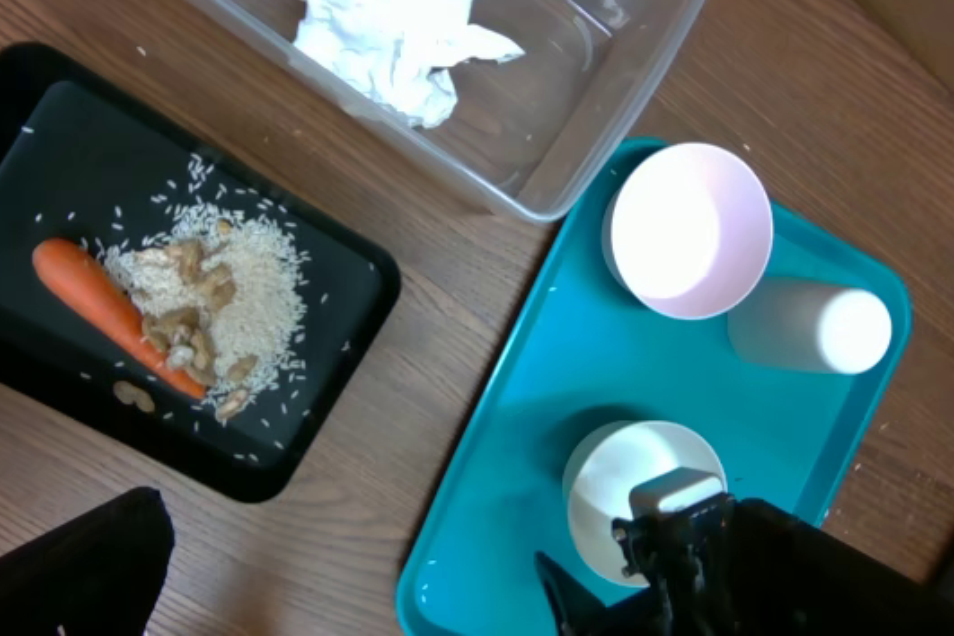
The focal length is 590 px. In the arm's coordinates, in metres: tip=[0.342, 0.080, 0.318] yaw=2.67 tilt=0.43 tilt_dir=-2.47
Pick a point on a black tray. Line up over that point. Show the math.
Black tray: at (58, 150)
Where the gripper would land: (364, 333)
Error right in the picture ~ -0.195 m
Error up in the picture ~ 0.120 m
Picture right, in the arm's axes = (cos(yaw), sin(yaw)) = (cos(2.67), sin(2.67)) = (-0.891, 0.454)
Picture up, in the arm's axes = (-sin(yaw), cos(yaw)) = (-0.454, -0.891)
Move = error right * picture right + error up * picture up = -0.195 * (-0.891, 0.454) + 0.120 * (-0.454, -0.891) = (0.119, -0.195) m
Goal = tip + move = (0.342, 0.080) + (0.119, -0.195) = (0.461, -0.115) m
Length of the move = sqrt(0.119**2 + (-0.195)**2) = 0.228 m
Lined up before the move (within 0.02 m)? 0.228 >= 0.02, so no
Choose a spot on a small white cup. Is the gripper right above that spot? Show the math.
Small white cup: at (809, 324)
Where the gripper would land: (364, 333)
Error right in the picture ~ 0.291 m
Error up in the picture ~ 0.010 m
Picture right, in the arm's axes = (cos(yaw), sin(yaw)) = (cos(2.67), sin(2.67)) = (-0.891, 0.454)
Picture up, in the arm's axes = (-sin(yaw), cos(yaw)) = (-0.454, -0.891)
Move = error right * picture right + error up * picture up = 0.291 * (-0.891, 0.454) + 0.010 * (-0.454, -0.891) = (-0.264, 0.123) m
Goal = tip + move = (0.342, 0.080) + (-0.264, 0.123) = (0.078, 0.203) m
Length of the move = sqrt((-0.264)**2 + 0.123**2) = 0.291 m
Lined up (within 0.02 m)? 0.291 >= 0.02, so no
